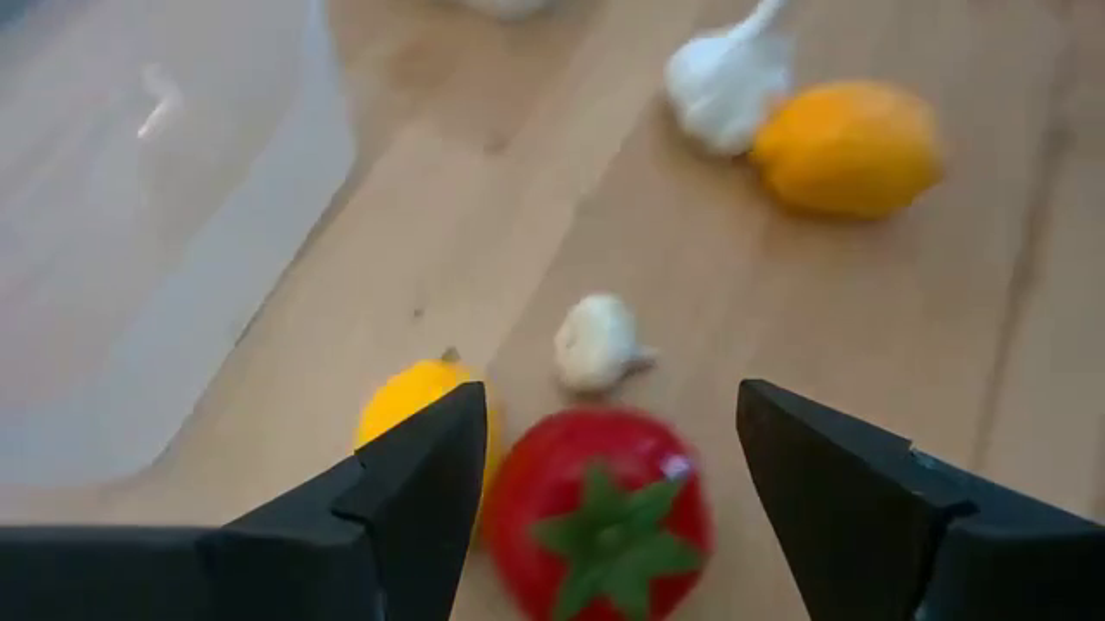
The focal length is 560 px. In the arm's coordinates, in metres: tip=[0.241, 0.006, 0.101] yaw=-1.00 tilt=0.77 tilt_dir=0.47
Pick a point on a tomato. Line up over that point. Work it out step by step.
Tomato: pixel (596, 520)
Spot straight below the gripper: (577, 455)
Error right in the picture ≈ 0.004 m
Error up in the picture ≈ -0.017 m
Picture right, in the arm's axes = (cos(yaw), sin(yaw)) = (cos(-1.00), sin(-1.00)) = (0.540, -0.841)
Picture up, in the arm's axes = (-sin(yaw), cos(yaw)) = (0.841, 0.540)
Move = error right × picture right + error up × picture up = 0.004 × (0.540, -0.841) + (-0.017) × (0.841, 0.540) = (-0.012, -0.013) m
Goal = tip + move = (0.241, 0.006) + (-0.012, -0.013) = (0.229, -0.007) m
Length of the move = √((-0.012)² + (-0.013)²) = 0.018 m
Lined up before the move (within 0.02 m)? 0.018 < 0.02, so yes
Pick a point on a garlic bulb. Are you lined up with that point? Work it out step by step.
Garlic bulb: pixel (596, 342)
Spot straight below the gripper: (577, 455)
Error right in the picture ≈ 0.012 m
Error up in the picture ≈ 0.046 m
Picture right, in the arm's axes = (cos(yaw), sin(yaw)) = (cos(-1.00), sin(-1.00)) = (0.540, -0.841)
Picture up, in the arm's axes = (-sin(yaw), cos(yaw)) = (0.841, 0.540)
Move = error right × picture right + error up × picture up = 0.012 × (0.540, -0.841) + 0.046 × (0.841, 0.540) = (0.045, 0.015) m
Goal = tip + move = (0.241, 0.006) + (0.045, 0.015) = (0.286, 0.021) m
Length of the move = √(0.045² + 0.015²) = 0.047 m
Lined up (within 0.02 m)? 0.047 ≥ 0.02, so no
